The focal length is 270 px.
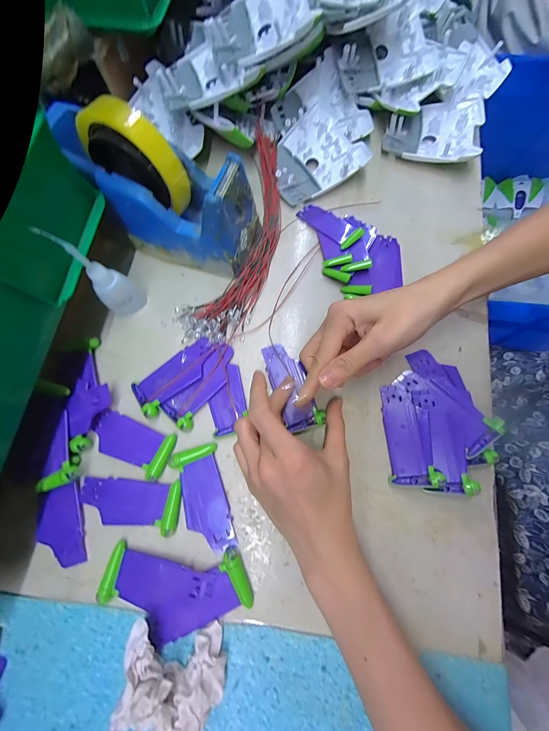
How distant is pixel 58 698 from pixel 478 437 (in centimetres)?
39.7

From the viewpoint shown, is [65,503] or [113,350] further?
[113,350]

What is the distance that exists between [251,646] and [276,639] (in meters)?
0.020

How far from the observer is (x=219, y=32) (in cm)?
28.1

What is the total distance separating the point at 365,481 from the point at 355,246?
0.799 feet

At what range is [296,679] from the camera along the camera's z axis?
211 millimetres

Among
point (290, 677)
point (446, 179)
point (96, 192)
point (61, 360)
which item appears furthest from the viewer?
point (446, 179)

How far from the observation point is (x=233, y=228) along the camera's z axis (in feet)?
0.848

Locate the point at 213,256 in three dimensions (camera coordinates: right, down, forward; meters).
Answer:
(-0.063, -0.112, 0.281)

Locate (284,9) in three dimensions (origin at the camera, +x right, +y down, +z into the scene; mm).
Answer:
(10, -359, 277)

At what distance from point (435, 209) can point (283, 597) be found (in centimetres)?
42.8

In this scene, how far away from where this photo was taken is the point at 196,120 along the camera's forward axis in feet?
1.065

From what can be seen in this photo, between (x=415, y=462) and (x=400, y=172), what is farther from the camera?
(x=400, y=172)

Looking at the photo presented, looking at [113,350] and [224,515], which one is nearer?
[224,515]

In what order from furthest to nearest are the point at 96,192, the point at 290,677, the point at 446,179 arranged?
the point at 446,179 > the point at 96,192 > the point at 290,677

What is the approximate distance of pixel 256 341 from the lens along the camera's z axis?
0.951 feet

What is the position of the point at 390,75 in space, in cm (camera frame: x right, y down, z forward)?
(13.8, -34.4, 32.5)

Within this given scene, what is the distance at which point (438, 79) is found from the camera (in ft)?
1.054

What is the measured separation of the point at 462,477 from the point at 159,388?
0.285 meters

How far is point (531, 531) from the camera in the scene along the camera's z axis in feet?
0.904

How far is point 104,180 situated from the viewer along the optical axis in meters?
0.242

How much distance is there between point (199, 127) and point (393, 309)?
321 mm

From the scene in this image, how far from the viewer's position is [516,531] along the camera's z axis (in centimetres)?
28.5
